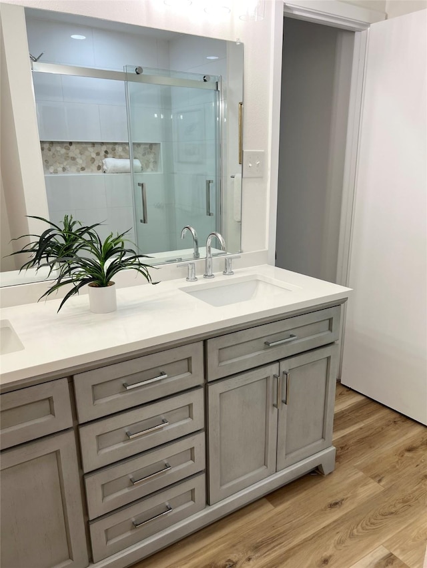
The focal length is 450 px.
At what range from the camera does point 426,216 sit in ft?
7.14

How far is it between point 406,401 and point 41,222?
81.8 inches

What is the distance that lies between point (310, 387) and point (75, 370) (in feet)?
3.38

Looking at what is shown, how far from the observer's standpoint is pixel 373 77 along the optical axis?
233 centimetres

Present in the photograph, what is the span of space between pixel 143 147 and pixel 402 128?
51.0 inches

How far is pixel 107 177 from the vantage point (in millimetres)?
1782

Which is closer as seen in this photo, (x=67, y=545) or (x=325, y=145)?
(x=67, y=545)

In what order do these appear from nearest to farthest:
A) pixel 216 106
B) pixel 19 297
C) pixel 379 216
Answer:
pixel 19 297
pixel 216 106
pixel 379 216

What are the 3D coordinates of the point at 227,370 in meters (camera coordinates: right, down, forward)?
(0.05, 0.31, 1.61)

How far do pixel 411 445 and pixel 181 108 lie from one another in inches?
77.8

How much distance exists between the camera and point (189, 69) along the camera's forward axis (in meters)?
1.91

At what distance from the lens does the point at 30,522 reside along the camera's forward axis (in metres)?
1.31

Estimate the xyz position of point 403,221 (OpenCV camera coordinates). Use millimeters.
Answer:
(975, -321, 2285)

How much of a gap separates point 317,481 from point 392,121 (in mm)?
1791

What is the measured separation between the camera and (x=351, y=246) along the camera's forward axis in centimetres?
260

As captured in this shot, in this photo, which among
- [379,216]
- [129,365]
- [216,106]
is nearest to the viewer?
[129,365]

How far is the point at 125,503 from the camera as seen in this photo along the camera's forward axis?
1.48 meters

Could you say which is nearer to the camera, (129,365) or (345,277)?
(129,365)

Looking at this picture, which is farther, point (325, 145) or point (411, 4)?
point (325, 145)

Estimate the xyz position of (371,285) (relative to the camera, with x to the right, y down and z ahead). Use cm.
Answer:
(89, 1, 251)

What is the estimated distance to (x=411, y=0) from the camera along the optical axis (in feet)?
7.52

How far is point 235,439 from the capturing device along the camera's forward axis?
1.71 m

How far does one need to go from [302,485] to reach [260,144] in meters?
1.60
